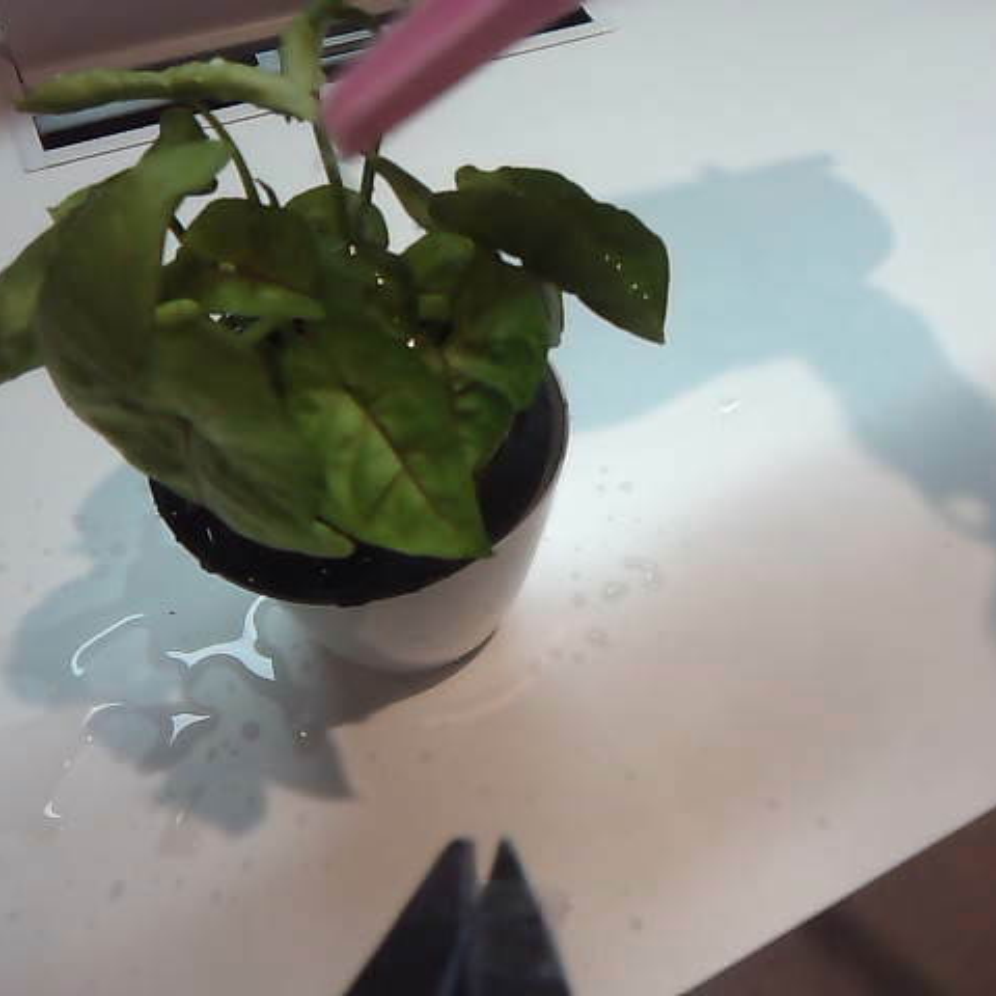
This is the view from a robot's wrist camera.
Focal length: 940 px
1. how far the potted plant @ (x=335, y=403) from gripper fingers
145 mm
